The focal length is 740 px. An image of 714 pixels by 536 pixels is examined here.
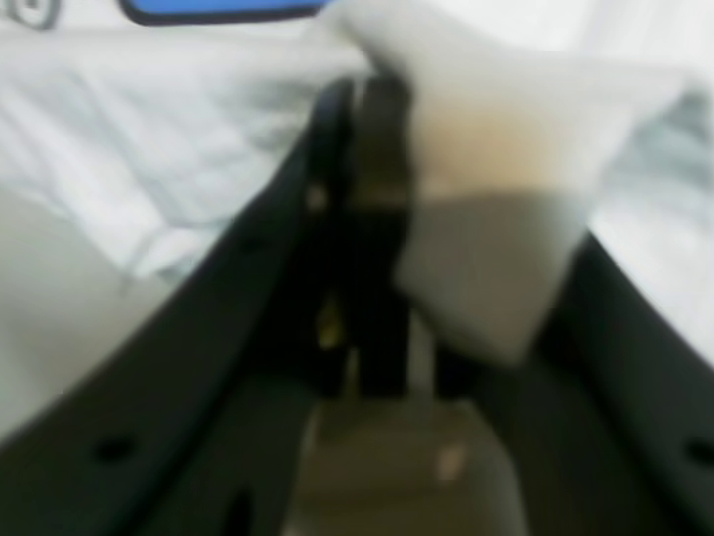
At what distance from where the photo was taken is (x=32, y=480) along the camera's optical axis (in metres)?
0.06

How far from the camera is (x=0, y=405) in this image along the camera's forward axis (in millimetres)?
234

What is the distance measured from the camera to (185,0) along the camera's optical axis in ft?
0.62

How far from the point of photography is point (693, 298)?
164 millimetres

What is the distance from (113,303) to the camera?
21.8cm

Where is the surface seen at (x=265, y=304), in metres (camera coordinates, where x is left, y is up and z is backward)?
(0.009, -0.004, -0.078)

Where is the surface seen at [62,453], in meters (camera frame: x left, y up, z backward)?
(0.023, -0.014, -0.061)

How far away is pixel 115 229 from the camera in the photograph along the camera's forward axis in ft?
0.61

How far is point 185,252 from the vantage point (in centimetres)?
18.5

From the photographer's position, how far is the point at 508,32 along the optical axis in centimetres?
17.3

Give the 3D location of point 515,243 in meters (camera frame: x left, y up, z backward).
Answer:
(-0.020, 0.003, -0.089)

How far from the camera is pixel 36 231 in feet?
0.72
